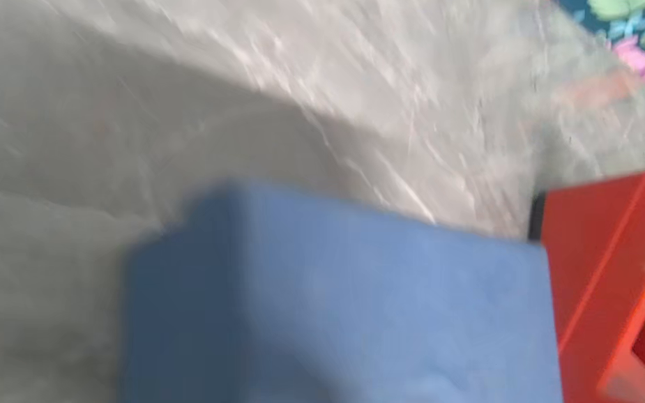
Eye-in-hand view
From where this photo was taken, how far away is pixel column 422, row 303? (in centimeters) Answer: approx. 13.0 cm
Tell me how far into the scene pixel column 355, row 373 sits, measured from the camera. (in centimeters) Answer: approx. 11.0 cm
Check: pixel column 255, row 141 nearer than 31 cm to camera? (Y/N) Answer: Y
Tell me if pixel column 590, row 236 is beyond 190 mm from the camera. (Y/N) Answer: Y
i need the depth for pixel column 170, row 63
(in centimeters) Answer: approx. 17.8 cm
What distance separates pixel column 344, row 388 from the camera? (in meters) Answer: approx. 0.107 m
